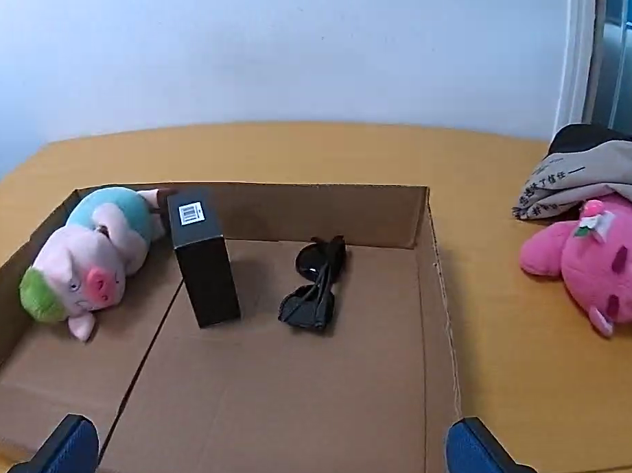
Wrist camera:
<question>Would turning the camera left swing it toward or away from the pink pig plush?</question>
<answer>toward</answer>
<question>If the arm reached for the image centre instead of the pink pig plush, which way would it need to shift to reach the pink pig plush, right or left?</question>
<answer>left</answer>
